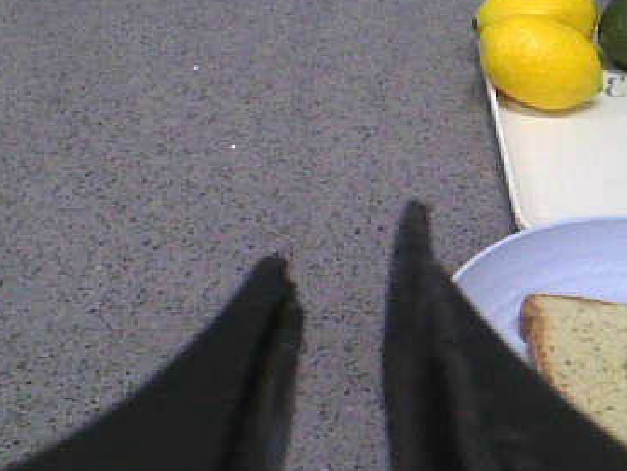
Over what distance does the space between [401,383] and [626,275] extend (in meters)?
0.32

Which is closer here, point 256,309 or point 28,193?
point 256,309

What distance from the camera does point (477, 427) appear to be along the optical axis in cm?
7.8

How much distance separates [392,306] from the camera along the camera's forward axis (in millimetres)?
118

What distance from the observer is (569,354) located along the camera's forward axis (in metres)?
0.34

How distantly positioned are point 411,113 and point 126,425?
457mm

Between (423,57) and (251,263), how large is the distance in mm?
241

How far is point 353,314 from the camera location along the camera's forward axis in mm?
386

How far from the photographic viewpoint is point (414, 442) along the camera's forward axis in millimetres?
100

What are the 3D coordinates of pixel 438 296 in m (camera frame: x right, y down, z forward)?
(0.015, 0.007, 0.103)

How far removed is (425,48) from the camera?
58.7cm

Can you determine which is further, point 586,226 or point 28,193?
point 28,193

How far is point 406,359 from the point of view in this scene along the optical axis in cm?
10.6

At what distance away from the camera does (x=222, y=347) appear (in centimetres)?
9.2

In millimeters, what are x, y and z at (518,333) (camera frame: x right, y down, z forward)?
(90, 42, 371)

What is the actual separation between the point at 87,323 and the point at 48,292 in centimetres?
2.9

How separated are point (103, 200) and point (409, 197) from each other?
161 mm

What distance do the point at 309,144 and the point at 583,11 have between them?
0.669ft

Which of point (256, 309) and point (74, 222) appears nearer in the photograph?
point (256, 309)

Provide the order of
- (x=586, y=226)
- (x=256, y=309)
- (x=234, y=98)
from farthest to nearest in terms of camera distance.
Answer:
1. (x=234, y=98)
2. (x=586, y=226)
3. (x=256, y=309)

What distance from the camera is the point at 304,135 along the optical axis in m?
0.50

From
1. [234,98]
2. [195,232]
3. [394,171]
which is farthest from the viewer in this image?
[234,98]

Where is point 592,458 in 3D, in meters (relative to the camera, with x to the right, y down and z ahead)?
(0.024, 0.019, 0.074)
